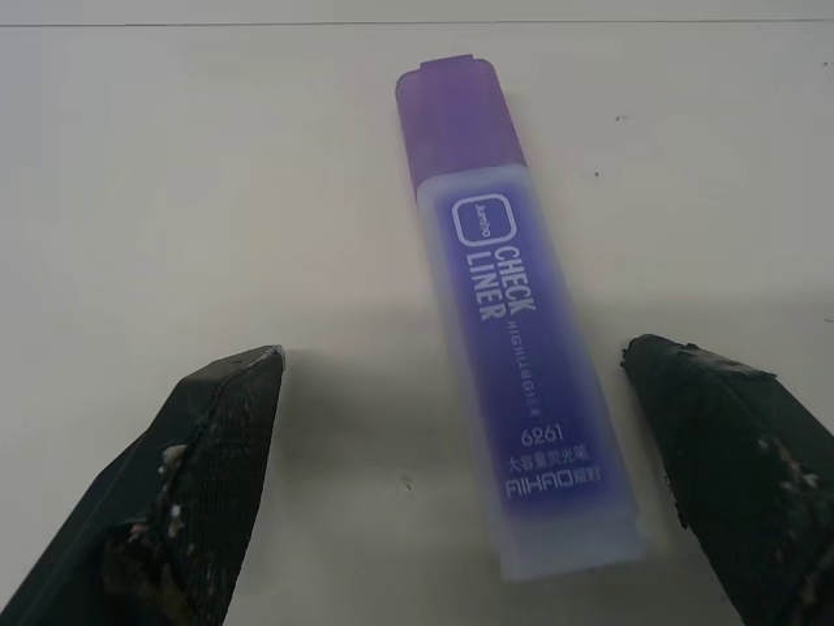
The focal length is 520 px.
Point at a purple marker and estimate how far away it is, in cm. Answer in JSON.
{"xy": [551, 468], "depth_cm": 8.7}
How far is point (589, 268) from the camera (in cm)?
11.9
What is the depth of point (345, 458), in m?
0.11
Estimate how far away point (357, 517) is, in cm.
10.2
